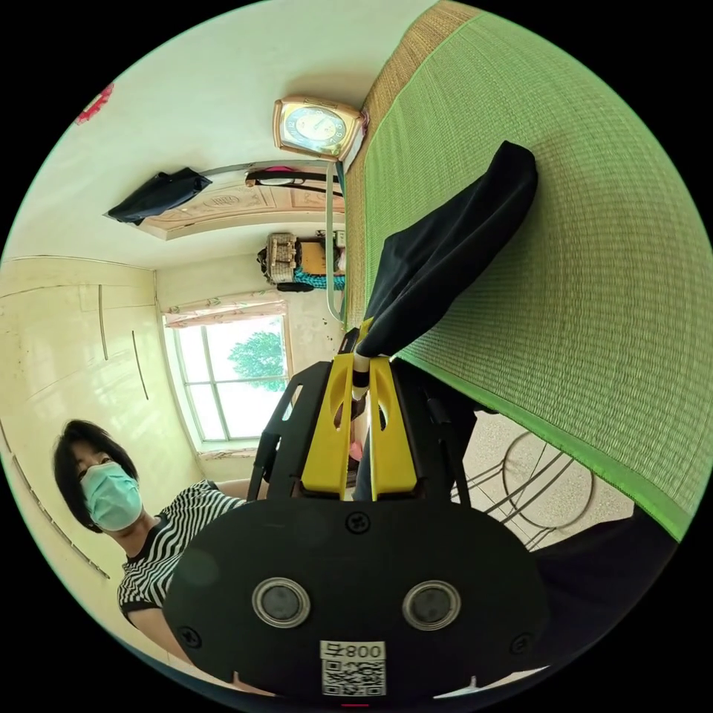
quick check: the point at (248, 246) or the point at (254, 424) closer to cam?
Going with the point at (248, 246).
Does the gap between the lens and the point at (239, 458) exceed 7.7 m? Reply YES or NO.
NO.
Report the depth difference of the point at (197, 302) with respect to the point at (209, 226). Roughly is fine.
The gap is 1.1 m.
